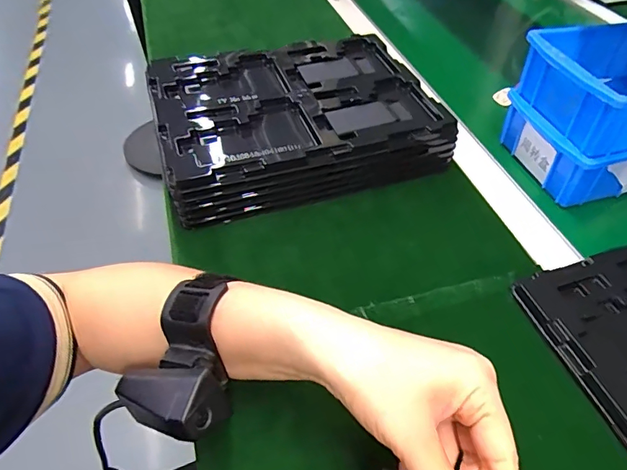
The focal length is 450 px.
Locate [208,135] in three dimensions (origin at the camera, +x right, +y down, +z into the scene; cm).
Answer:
(-9.7, -9.3, 42.9)

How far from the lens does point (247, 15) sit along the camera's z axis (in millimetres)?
692

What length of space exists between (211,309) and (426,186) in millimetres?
272

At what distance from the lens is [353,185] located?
438 mm

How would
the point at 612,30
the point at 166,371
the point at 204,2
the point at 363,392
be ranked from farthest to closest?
the point at 204,2
the point at 612,30
the point at 166,371
the point at 363,392

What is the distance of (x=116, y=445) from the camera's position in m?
0.49

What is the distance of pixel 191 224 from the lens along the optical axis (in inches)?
15.82

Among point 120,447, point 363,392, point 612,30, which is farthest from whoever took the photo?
point 120,447

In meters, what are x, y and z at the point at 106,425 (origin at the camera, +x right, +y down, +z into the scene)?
(-0.210, 0.195, 0.481)

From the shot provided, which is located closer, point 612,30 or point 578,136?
point 578,136

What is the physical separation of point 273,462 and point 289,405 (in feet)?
0.12

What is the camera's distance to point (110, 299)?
30.7 centimetres

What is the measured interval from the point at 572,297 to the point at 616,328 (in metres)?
0.04

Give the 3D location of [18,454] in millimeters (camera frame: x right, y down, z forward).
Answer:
(-277, 208, 452)

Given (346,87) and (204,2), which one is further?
(204,2)

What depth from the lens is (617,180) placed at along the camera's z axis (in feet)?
1.34

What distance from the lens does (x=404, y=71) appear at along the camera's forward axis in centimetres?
49.1

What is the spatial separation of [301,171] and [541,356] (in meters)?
0.25

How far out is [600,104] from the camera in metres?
0.35

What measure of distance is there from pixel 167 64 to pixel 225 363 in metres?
0.34

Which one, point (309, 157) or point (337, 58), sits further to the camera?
point (337, 58)

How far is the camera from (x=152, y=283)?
0.30m

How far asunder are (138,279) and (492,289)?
27.1 cm
